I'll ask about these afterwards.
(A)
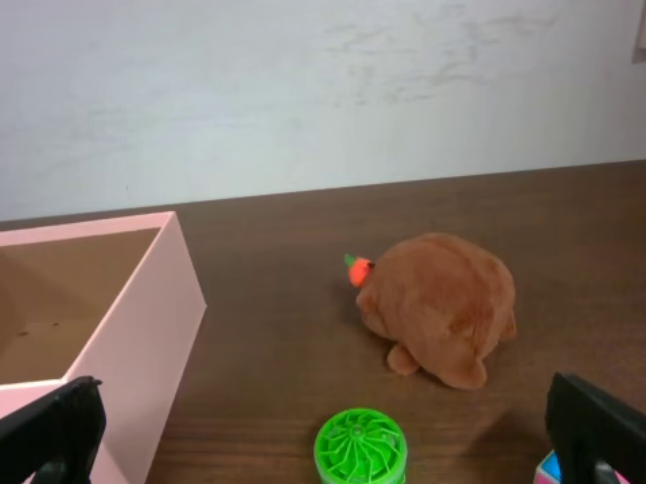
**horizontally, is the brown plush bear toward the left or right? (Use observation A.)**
right

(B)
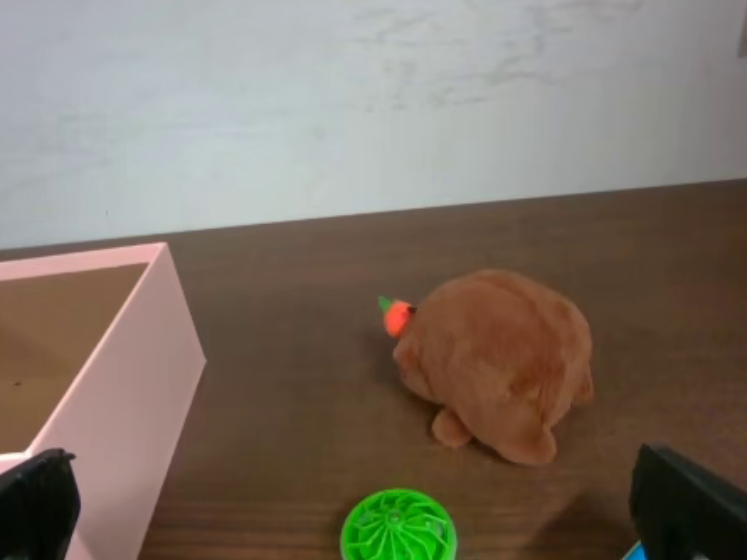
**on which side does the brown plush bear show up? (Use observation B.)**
right

